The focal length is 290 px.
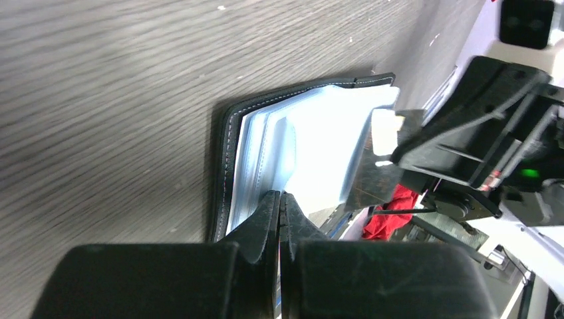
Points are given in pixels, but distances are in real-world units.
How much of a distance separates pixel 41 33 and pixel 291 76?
0.308 ft

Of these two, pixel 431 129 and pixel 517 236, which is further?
pixel 517 236

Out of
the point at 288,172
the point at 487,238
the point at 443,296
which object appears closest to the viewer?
the point at 443,296

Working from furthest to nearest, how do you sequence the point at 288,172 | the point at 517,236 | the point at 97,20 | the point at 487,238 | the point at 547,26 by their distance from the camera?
1. the point at 487,238
2. the point at 517,236
3. the point at 547,26
4. the point at 288,172
5. the point at 97,20

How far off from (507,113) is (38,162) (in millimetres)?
283

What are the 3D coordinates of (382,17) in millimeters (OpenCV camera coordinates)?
(64, -92, 183)

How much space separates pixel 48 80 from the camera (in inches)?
2.38

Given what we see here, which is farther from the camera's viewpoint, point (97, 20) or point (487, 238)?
point (487, 238)

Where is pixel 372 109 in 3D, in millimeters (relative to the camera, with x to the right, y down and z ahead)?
(62, -35, 197)

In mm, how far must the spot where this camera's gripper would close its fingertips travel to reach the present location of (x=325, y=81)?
69

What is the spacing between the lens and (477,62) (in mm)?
238

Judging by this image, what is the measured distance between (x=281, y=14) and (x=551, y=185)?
33.2cm

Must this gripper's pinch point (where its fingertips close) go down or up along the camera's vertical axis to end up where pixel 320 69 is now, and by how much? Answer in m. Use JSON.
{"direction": "up", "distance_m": 0.066}

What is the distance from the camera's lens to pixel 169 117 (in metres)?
0.09

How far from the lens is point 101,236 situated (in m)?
0.09

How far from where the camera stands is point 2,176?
62 millimetres

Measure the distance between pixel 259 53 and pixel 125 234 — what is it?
0.08 metres

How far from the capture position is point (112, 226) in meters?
0.09

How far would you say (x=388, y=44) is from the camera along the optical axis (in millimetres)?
216

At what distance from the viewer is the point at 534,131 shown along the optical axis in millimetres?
223

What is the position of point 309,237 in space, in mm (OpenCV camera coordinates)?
(8, 22, 85)

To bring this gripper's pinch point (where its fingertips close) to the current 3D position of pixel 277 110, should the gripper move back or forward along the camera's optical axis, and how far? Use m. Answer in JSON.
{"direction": "back", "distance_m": 0.020}

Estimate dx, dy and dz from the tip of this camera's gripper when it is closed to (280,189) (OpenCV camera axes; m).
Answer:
(0.002, -0.003, 0.002)

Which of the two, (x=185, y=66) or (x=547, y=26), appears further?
(x=547, y=26)

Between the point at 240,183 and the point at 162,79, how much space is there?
64mm

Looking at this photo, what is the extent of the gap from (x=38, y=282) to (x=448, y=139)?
0.26 meters

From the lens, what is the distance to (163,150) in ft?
0.31
